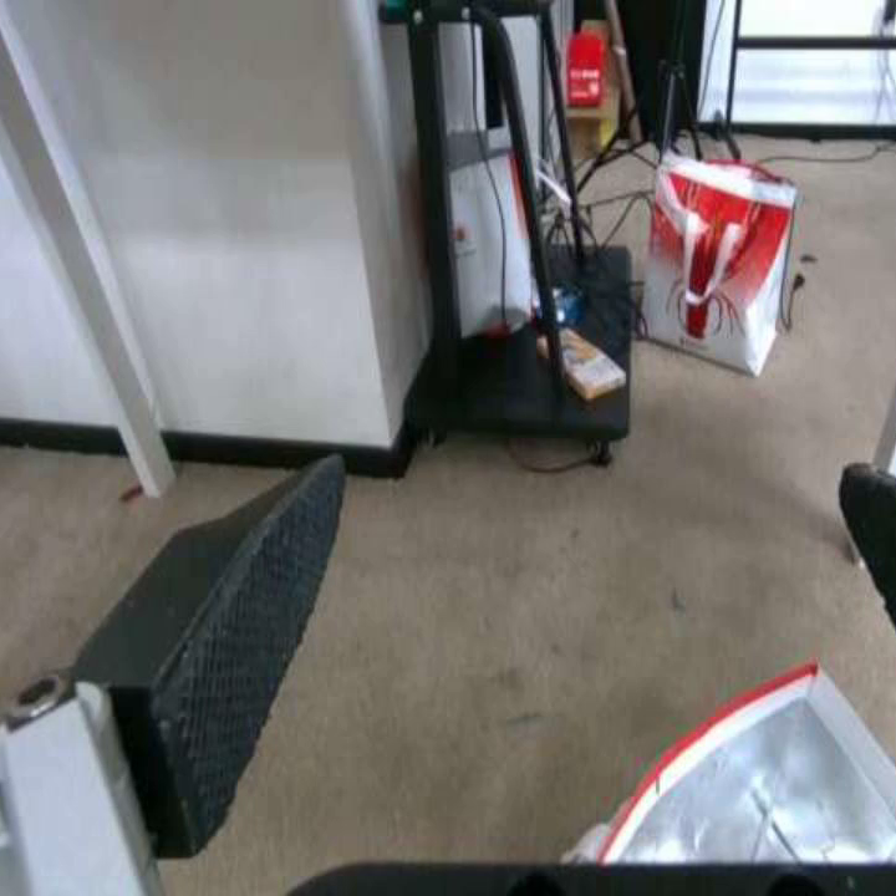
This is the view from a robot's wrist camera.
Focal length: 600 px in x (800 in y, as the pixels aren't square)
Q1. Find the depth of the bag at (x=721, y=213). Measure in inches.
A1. 47.7 in

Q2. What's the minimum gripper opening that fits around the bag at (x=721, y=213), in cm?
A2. 28.2 cm

